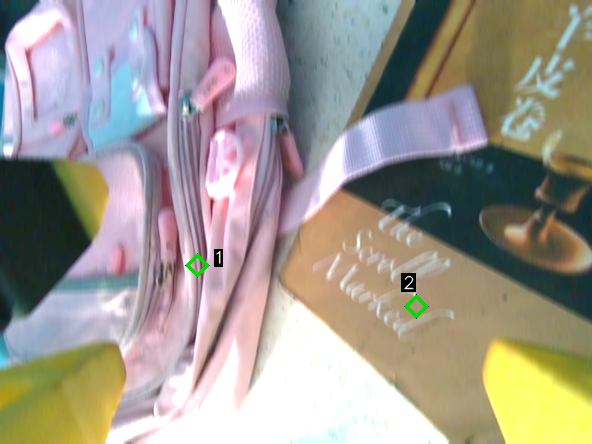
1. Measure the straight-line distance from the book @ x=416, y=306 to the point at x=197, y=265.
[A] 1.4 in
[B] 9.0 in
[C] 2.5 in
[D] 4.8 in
D
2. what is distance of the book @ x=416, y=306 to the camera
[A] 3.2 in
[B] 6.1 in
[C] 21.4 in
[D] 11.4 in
B
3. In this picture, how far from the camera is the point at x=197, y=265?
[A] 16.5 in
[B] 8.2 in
B
